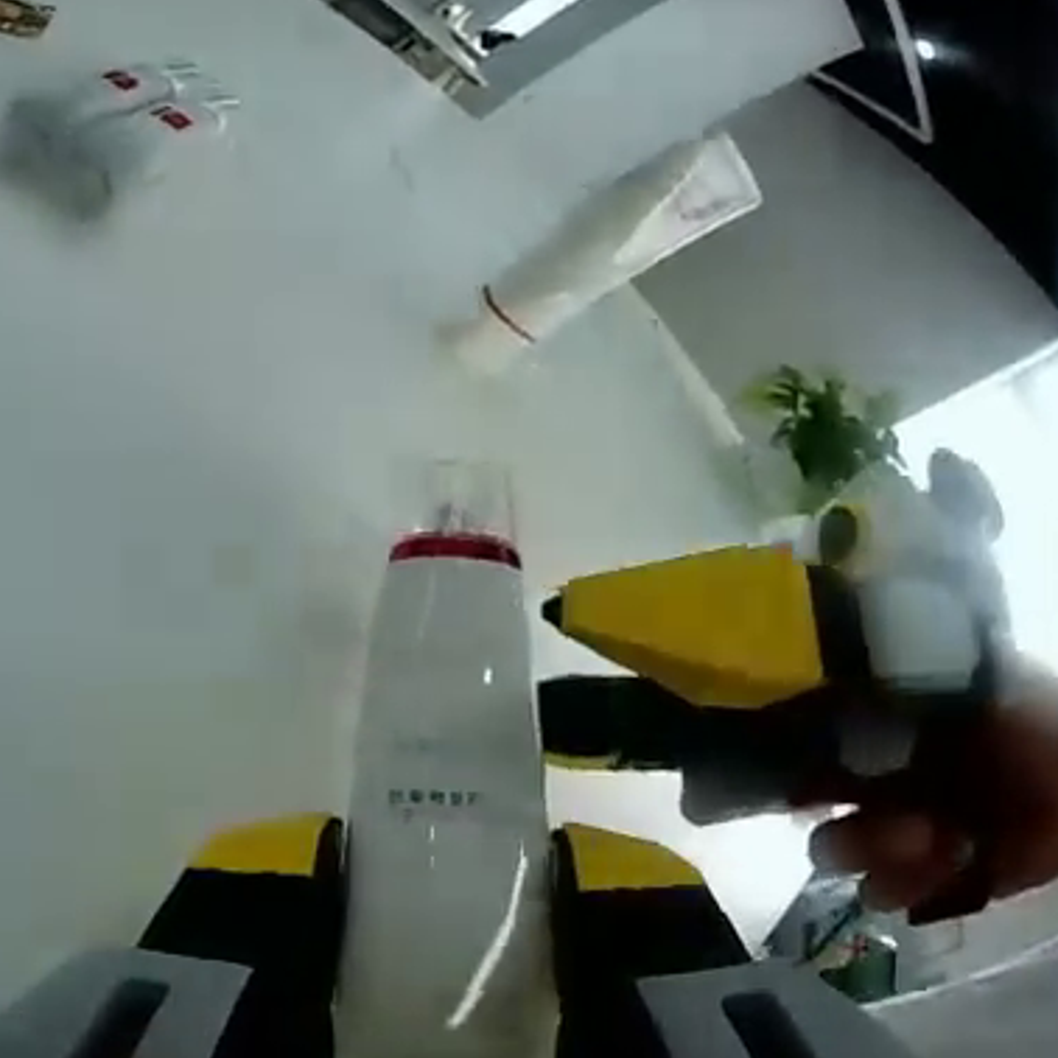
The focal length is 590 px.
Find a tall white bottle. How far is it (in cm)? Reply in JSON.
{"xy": [443, 958], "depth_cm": 7.9}
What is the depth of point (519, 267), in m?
0.278
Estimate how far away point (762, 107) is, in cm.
242.9
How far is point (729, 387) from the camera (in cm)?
245.1
